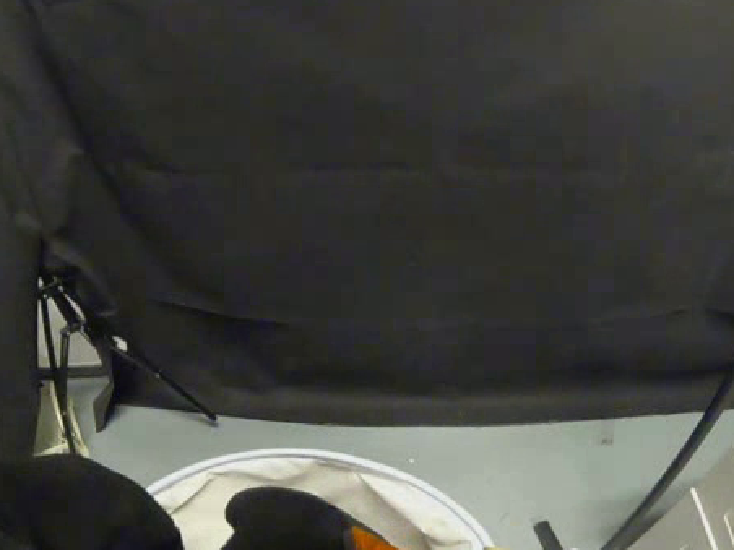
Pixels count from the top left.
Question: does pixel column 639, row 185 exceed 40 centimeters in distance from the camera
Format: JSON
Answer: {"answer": true}

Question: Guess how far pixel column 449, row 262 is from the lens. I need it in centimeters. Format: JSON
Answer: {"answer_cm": 91.5}

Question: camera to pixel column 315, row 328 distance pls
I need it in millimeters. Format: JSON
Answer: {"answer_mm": 1041}

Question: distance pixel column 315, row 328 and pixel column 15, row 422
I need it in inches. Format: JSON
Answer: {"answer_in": 30.6}

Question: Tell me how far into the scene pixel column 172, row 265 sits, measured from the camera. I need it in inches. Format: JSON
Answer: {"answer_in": 37.3}

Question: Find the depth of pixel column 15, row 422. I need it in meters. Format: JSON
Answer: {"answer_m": 0.981}

